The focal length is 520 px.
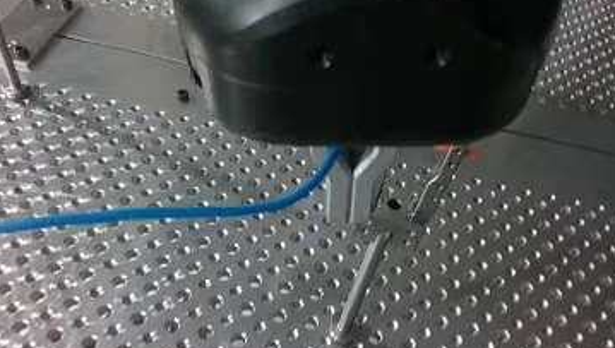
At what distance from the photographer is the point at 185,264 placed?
1.091 feet

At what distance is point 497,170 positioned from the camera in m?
0.427

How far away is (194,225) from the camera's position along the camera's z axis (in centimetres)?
35.5

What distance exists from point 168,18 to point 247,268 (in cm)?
29.1

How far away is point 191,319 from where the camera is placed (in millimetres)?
308

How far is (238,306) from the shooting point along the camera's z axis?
318 mm

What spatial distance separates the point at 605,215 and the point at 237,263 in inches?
11.37

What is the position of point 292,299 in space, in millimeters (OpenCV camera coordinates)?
(-10, 78, 326)

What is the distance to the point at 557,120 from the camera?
0.482m

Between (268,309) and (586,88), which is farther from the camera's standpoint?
(586,88)

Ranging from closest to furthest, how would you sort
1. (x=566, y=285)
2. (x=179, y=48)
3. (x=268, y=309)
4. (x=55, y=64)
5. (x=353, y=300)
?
(x=353, y=300) → (x=268, y=309) → (x=566, y=285) → (x=55, y=64) → (x=179, y=48)

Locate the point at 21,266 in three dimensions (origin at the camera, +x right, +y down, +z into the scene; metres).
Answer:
(-0.174, 0.056, 0.318)

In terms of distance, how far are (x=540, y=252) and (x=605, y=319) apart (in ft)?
0.191

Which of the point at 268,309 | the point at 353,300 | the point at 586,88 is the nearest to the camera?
the point at 353,300

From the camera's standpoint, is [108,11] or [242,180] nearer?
[242,180]

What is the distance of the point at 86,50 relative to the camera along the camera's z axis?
1.511 ft

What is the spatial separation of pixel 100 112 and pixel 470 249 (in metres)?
0.300

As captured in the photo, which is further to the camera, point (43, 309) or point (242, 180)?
point (242, 180)

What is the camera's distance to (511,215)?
1.301ft

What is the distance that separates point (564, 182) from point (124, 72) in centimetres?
37.9

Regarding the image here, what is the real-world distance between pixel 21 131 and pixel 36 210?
0.079m

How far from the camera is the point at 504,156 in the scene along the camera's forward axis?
0.439m

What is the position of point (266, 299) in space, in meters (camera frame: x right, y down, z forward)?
(-0.026, 0.079, 0.328)
